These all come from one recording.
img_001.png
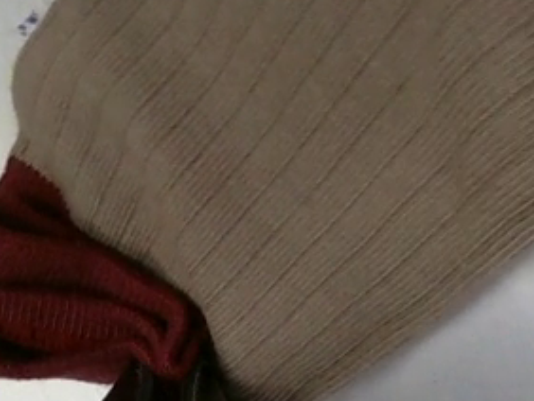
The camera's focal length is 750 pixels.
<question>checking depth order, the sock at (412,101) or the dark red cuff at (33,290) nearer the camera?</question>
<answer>sock</answer>
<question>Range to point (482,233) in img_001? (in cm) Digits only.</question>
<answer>10.7</answer>
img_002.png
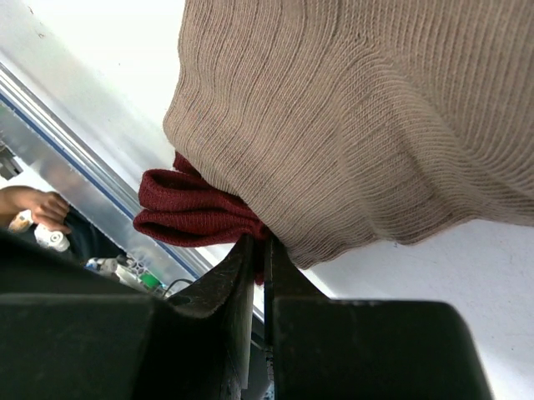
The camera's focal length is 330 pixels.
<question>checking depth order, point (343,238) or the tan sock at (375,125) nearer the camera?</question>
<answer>tan sock at (375,125)</answer>
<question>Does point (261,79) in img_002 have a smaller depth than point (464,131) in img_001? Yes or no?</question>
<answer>yes</answer>
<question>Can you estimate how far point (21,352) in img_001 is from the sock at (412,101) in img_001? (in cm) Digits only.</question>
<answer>8.4</answer>
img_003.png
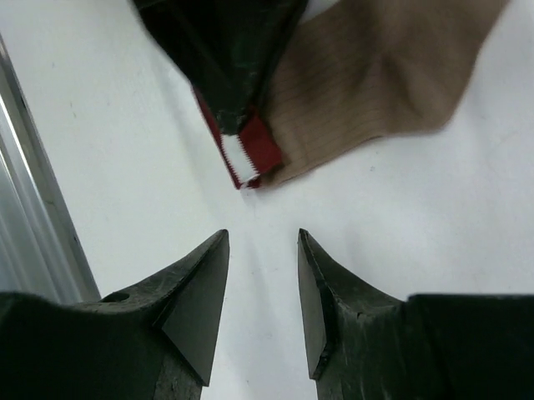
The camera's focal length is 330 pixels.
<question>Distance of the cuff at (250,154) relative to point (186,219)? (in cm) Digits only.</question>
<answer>7.2</answer>
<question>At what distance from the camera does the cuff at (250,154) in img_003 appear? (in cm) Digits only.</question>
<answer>19.4</answer>
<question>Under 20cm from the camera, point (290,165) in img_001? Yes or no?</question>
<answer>yes</answer>
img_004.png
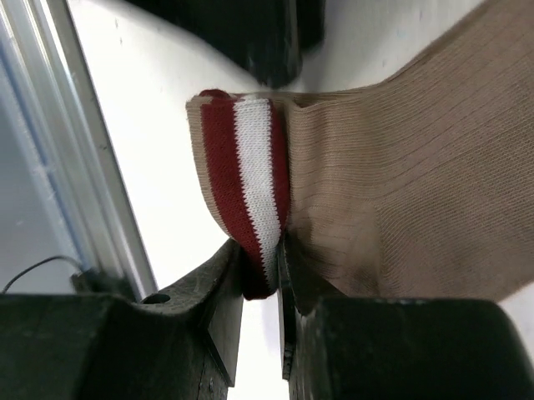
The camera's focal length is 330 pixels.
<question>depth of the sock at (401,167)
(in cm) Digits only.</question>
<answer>11.4</answer>
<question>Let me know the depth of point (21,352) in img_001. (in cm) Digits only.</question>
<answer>13.6</answer>
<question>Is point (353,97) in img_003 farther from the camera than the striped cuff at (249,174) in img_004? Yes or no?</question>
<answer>yes</answer>
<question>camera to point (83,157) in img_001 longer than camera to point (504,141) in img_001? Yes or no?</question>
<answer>yes</answer>
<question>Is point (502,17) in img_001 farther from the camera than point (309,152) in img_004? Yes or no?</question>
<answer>no</answer>
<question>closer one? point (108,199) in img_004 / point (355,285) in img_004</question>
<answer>point (355,285) in img_004</answer>
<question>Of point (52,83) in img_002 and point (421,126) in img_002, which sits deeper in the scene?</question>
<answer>point (52,83) in img_002</answer>
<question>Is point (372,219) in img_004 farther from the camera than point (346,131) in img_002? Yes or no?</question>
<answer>yes</answer>
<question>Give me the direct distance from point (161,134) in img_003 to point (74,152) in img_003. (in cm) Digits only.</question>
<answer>7.0</answer>
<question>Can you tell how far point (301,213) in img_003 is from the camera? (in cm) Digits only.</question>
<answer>21.5</answer>
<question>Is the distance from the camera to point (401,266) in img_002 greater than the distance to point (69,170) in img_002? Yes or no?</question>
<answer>no</answer>
